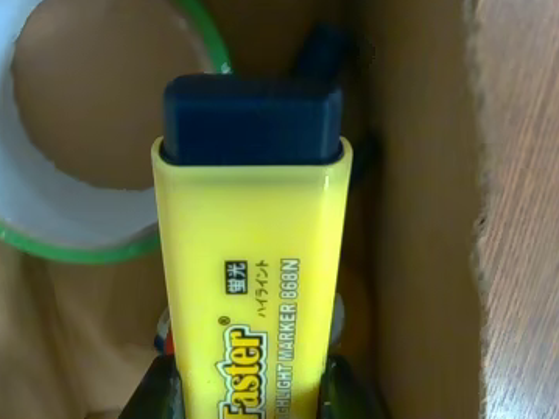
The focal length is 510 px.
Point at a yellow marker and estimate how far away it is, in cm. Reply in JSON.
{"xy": [251, 217], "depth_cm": 6.5}
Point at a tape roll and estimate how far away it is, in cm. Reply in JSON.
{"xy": [69, 221], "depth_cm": 16.1}
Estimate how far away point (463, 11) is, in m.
0.088
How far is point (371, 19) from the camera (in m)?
0.158
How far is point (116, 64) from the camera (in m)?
0.179
